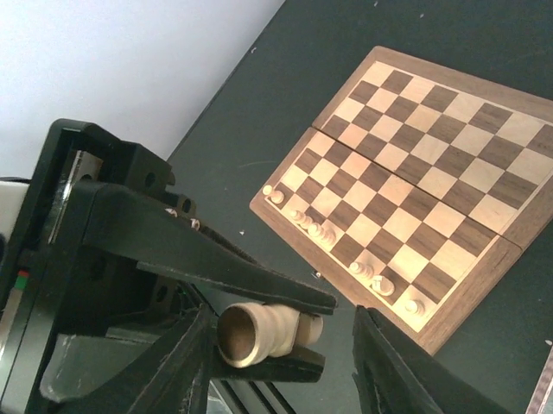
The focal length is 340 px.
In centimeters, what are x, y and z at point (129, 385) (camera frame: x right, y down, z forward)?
(-2.4, 2.9, 5.5)

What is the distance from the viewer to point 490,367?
1.008ft

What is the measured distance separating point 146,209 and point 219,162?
49.0cm

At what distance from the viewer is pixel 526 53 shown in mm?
386

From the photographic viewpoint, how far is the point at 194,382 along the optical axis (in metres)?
0.081

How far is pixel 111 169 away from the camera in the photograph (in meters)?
0.130

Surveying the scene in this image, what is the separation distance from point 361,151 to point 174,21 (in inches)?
16.88

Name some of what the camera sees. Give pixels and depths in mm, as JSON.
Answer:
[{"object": "board", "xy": [432, 129], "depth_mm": 385}]

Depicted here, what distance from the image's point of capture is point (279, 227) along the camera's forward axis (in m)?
0.446

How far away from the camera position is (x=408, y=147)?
392 mm

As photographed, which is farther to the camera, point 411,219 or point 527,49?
point 527,49

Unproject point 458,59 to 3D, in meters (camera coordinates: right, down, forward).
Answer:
(0.235, -0.189, 0.425)

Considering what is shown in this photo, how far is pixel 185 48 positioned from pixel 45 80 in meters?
0.244

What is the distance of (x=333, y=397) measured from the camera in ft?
1.201

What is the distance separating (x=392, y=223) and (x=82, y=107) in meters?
0.538

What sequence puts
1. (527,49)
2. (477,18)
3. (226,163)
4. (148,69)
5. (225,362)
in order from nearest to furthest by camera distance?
(225,362)
(527,49)
(477,18)
(226,163)
(148,69)

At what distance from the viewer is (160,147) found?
708 mm

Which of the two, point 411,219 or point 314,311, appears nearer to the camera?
point 314,311
